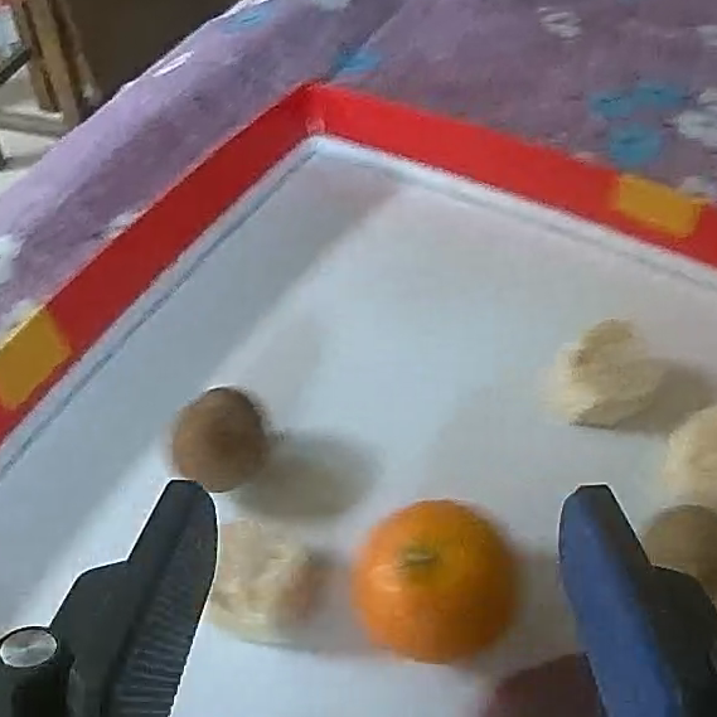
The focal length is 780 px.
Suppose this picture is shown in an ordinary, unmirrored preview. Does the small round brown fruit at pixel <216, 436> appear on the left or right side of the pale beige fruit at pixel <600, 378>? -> left
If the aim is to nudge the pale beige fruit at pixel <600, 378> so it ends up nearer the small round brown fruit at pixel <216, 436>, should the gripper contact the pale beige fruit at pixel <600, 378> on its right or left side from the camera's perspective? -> right
